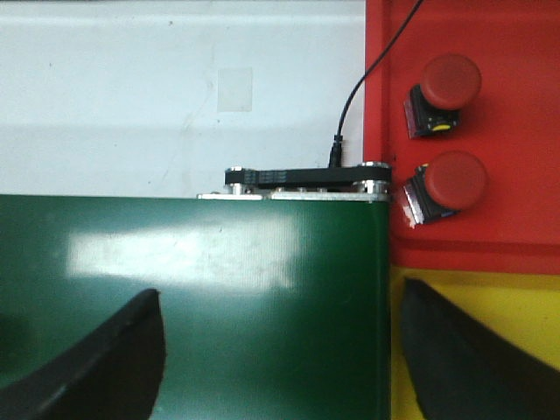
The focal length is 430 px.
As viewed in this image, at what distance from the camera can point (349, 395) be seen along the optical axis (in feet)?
0.855

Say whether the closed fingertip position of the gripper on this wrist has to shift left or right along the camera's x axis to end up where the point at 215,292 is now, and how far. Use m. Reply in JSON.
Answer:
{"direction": "left", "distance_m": 0.043}

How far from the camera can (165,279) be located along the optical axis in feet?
0.925

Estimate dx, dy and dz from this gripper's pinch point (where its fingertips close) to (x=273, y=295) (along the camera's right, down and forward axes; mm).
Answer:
(-5, 29, 158)

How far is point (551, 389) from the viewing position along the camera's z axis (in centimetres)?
6.6

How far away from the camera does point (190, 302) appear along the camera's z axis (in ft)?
0.913

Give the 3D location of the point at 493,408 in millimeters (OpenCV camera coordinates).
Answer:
(34, 33, 69)

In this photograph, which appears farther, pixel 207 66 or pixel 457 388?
pixel 207 66

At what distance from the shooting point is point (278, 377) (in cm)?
26.6

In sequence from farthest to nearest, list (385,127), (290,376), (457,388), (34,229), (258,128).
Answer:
(258,128)
(385,127)
(34,229)
(290,376)
(457,388)

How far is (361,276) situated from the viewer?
0.271 meters

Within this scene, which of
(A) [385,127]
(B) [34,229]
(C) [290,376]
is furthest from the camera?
(A) [385,127]

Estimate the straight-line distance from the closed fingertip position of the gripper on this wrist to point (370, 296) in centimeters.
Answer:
16.4

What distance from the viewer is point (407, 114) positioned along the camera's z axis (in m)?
0.346

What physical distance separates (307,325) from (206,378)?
0.233ft

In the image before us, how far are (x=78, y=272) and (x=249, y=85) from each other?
20.4 cm

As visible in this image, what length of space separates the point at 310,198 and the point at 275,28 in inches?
7.25

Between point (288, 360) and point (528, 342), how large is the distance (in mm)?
185

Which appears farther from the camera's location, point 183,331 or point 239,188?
point 239,188

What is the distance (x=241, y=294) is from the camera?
27.6 cm

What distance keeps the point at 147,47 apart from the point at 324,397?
32.2cm

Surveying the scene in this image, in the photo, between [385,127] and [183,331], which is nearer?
[183,331]

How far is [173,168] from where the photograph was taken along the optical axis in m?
0.370

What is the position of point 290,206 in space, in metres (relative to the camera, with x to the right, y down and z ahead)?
(0.009, 0.005, 0.282)

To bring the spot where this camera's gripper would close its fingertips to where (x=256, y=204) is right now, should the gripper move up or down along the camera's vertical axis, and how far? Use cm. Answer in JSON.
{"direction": "up", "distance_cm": 2.9}

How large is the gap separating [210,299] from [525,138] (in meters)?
0.274

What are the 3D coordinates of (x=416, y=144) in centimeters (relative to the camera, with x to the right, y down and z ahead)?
(11.3, -4.5, 35.1)
